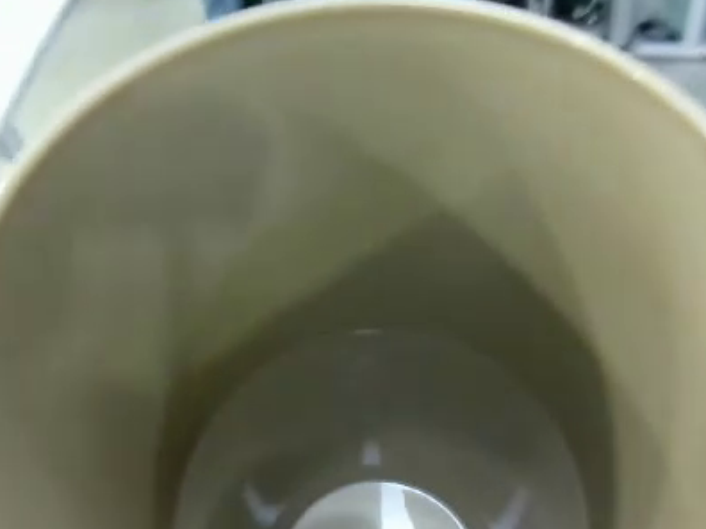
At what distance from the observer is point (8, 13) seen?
0.937 metres

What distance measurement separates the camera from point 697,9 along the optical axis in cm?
185.9

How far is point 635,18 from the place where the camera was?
2.145m

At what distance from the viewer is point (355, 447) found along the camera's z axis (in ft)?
0.482

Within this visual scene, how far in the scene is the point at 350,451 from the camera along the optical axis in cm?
14.7
